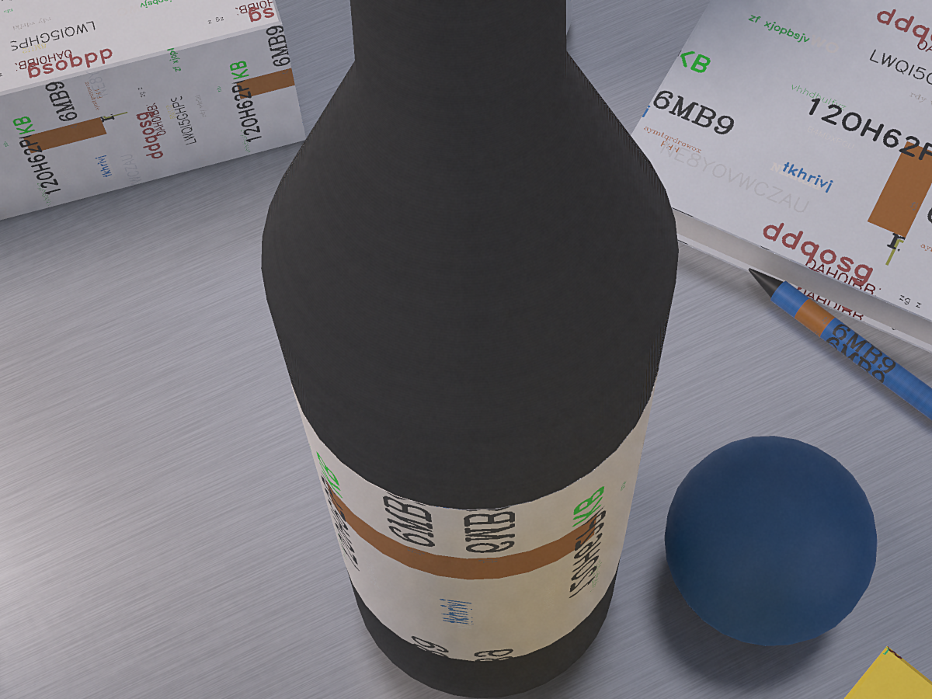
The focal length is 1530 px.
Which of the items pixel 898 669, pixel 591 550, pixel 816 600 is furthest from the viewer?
pixel 816 600

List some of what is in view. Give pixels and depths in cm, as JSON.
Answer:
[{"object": "ball", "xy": [770, 540], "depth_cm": 38.9}]

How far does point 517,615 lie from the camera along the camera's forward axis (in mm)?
360

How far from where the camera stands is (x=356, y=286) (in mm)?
248

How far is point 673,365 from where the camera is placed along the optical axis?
47.2 centimetres

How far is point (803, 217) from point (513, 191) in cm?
26.3

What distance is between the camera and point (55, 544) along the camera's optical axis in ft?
1.48

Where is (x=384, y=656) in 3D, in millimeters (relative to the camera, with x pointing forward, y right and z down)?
(434, -23, 87)

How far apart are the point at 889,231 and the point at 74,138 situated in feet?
0.83

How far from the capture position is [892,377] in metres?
0.46

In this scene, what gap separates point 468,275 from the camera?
23.9 centimetres

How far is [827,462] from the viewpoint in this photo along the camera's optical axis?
1.326 ft

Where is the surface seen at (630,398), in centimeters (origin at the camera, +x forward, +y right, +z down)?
(28.1, 3.0, 0.9)

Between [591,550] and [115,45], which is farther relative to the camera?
[115,45]

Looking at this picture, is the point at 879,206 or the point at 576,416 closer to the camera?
the point at 576,416

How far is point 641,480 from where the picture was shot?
45.6 centimetres

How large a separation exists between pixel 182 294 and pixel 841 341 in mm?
207

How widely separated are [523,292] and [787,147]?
10.47 inches
